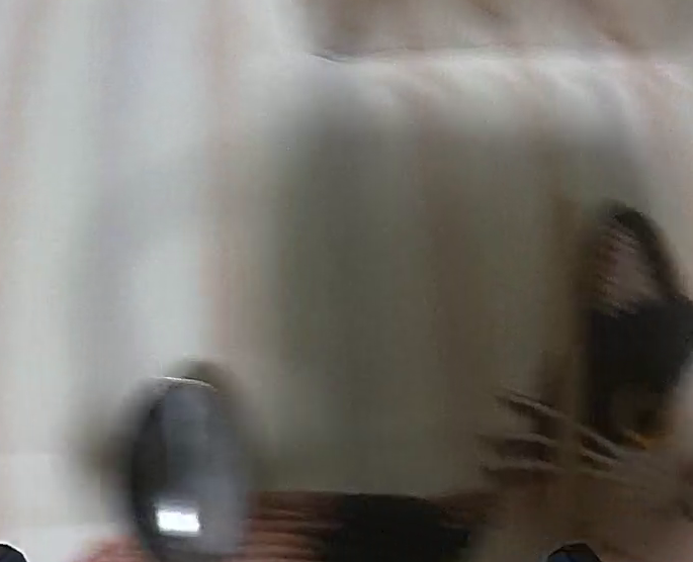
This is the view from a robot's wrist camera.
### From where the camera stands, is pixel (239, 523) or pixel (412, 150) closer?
pixel (239, 523)

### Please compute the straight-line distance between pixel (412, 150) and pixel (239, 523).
126 mm

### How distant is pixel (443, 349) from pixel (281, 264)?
55 mm

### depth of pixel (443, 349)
181 mm

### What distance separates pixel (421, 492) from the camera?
170 mm

